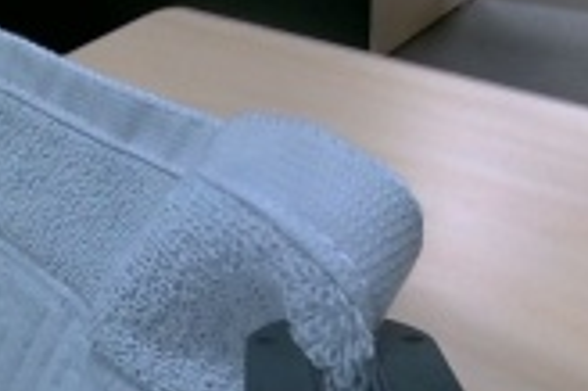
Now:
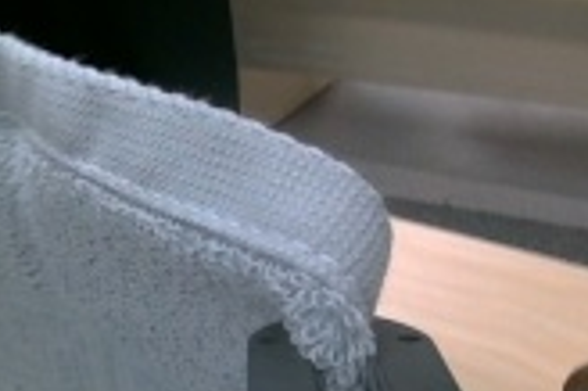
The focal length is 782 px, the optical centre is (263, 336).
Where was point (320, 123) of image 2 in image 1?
[447, 45]
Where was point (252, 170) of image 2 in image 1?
moved
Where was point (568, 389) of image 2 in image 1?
out of view
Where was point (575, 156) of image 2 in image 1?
out of view
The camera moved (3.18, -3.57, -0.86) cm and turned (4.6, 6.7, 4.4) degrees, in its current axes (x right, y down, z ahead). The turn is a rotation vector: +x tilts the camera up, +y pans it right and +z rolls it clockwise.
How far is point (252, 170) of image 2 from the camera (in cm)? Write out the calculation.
Same point in image 1: it moved, so can't triangulate
Estimated depth ~ 12.5 cm
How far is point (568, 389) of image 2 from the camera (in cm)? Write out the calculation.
Same point in image 1: out of view, so can't triangulate
Estimated depth ~ 35.9 cm
